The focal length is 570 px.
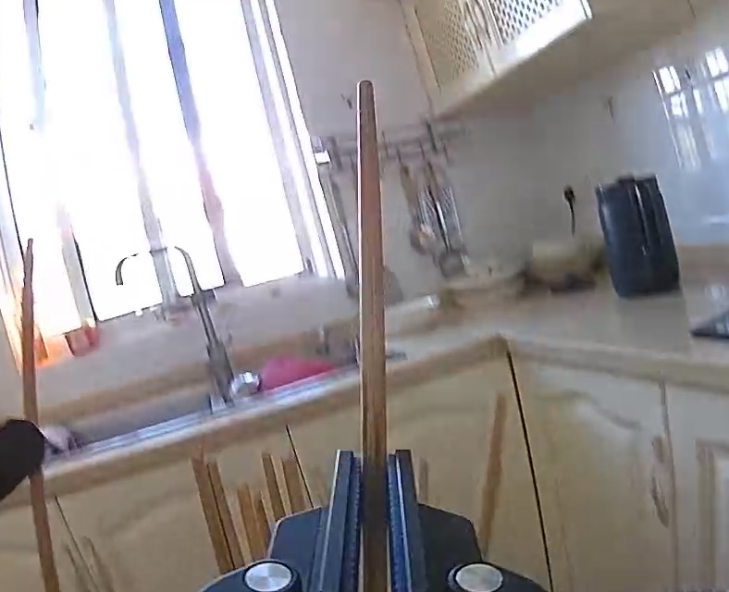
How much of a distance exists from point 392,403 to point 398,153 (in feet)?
2.67

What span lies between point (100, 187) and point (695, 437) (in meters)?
1.46

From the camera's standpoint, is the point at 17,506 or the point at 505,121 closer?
the point at 17,506

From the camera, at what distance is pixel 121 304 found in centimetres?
141.3

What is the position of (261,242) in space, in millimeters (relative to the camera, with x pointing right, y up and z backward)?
(-280, 146, -1528)

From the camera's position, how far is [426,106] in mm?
1544

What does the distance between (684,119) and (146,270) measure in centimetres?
136.9

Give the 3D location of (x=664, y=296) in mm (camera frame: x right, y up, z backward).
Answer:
(533, 4, -913)

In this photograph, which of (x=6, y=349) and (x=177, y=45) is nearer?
(x=6, y=349)

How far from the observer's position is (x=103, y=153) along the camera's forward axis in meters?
1.40

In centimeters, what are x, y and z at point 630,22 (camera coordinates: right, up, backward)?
(51.2, 53.8, -92.7)

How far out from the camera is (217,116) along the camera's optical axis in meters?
1.50

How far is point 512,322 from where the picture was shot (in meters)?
1.10

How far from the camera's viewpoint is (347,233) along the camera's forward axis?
149.3 centimetres

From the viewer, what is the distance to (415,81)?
1.54 meters

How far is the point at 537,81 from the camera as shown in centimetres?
128.8

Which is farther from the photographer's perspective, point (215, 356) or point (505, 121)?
point (505, 121)

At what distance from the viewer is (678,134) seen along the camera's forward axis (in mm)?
1118

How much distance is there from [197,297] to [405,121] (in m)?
0.75

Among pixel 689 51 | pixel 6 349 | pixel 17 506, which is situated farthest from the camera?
pixel 6 349

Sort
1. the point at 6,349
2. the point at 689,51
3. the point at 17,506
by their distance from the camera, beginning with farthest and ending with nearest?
1. the point at 6,349
2. the point at 689,51
3. the point at 17,506

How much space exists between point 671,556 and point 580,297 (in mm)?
601

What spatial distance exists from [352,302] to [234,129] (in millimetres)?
583
